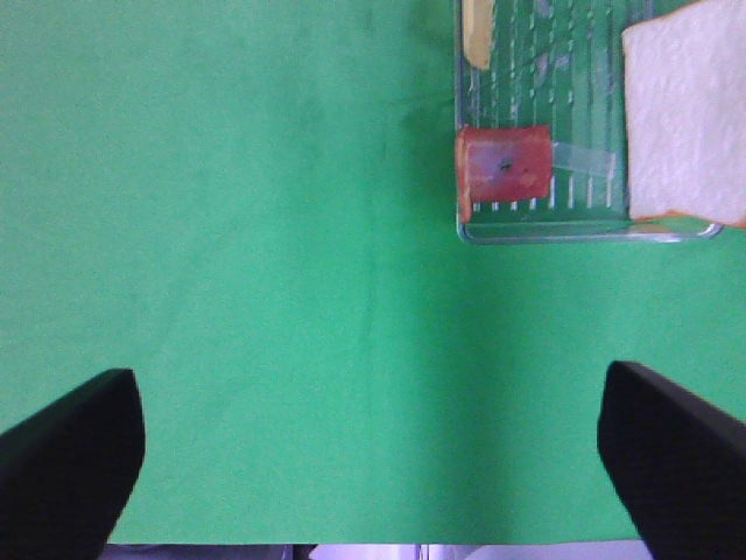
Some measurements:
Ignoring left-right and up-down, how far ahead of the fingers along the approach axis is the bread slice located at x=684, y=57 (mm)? around 191mm
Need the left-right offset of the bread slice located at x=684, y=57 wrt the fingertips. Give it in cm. right: 15.4cm
